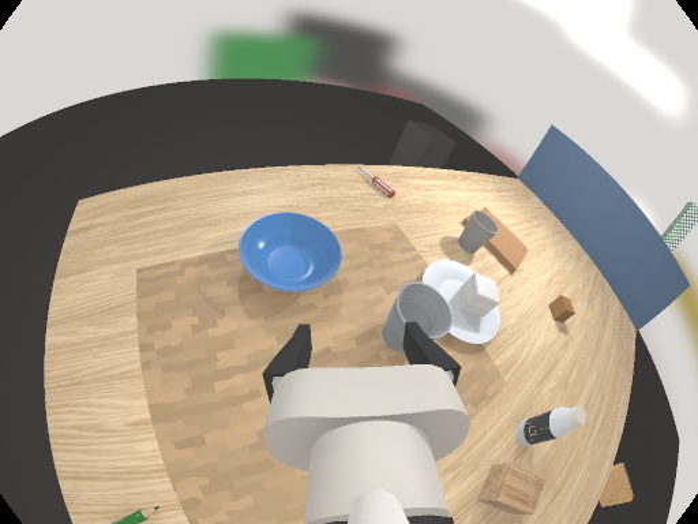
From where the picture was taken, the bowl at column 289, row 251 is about 401 millimetres away.
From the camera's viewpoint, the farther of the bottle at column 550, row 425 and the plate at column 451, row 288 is the plate.
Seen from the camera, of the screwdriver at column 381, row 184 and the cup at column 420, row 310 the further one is the screwdriver.
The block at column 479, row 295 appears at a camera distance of 387 millimetres.
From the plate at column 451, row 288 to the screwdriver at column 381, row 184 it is 292 millimetres.
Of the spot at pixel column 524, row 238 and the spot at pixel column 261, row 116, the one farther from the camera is the spot at pixel column 261, row 116.
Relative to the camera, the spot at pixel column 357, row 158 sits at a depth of 2125 millimetres.
